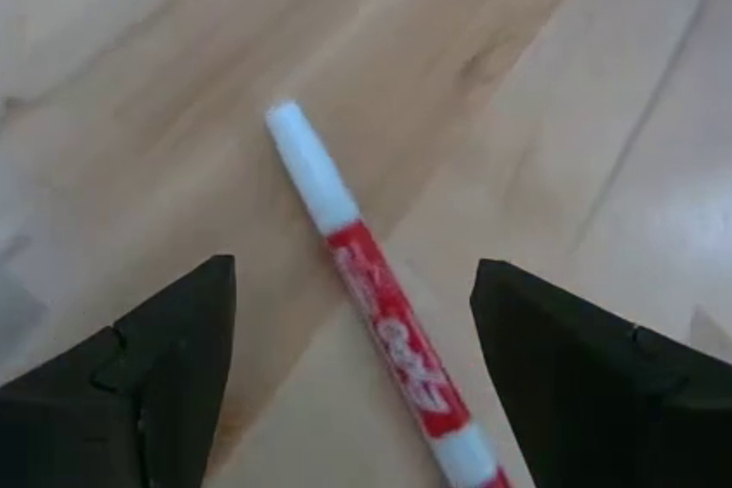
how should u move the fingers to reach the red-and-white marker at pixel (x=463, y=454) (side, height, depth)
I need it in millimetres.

Should be 23 mm to the right, 38 mm down and 6 mm back.

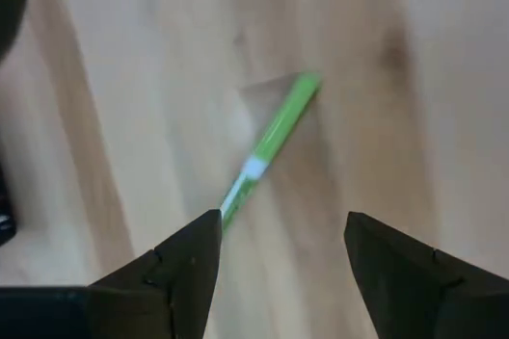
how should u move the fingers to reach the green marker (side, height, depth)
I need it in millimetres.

Should be 15 mm to the right, 43 mm up and 63 mm forward.

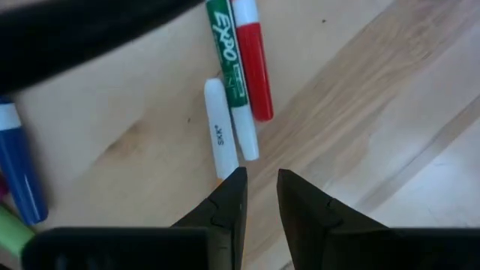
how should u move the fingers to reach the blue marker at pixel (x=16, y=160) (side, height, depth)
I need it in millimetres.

Should be 112 mm to the left, 9 mm up and 1 mm forward.

